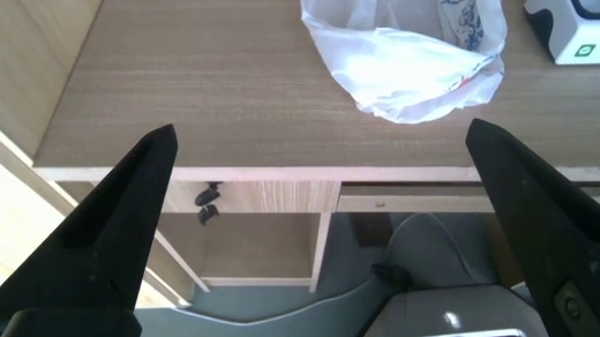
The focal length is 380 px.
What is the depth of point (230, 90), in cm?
42.9
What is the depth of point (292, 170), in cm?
37.6
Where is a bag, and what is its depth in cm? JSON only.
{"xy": [404, 21], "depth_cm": 48.2}
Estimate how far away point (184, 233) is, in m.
0.762
